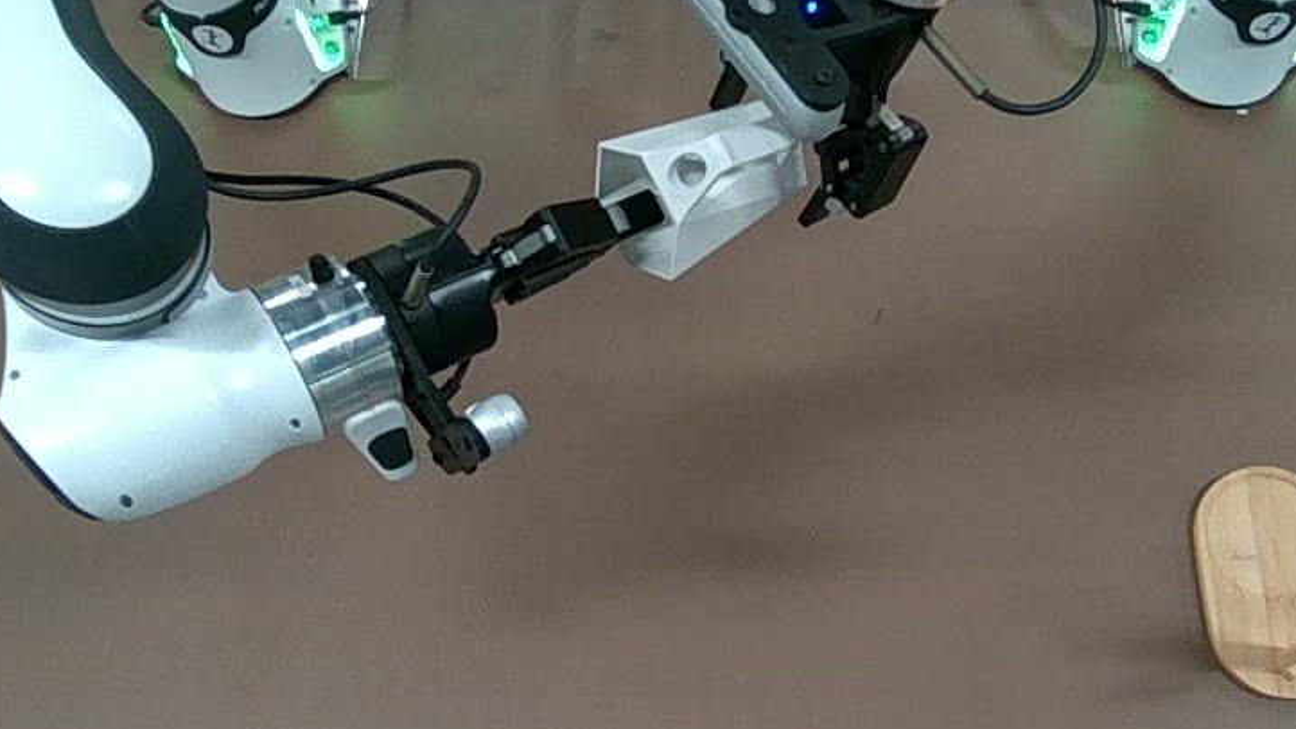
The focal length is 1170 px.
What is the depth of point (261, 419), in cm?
58.7
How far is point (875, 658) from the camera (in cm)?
107.6
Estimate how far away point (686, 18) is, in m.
1.33
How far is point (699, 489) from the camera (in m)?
1.14
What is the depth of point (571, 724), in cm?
106.4
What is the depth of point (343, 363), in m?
0.60
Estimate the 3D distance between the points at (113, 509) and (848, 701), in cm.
66.8
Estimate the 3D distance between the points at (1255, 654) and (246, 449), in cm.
87.6
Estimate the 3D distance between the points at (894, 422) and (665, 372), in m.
0.24
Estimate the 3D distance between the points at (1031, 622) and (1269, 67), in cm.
65.2
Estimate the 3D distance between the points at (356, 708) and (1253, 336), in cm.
95.0
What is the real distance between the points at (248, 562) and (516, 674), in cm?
28.6
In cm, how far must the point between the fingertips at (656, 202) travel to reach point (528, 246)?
11.1
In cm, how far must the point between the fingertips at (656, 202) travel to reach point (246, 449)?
28.1
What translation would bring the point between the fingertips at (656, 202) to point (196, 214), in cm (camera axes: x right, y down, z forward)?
-18.8, 5.2, -20.3
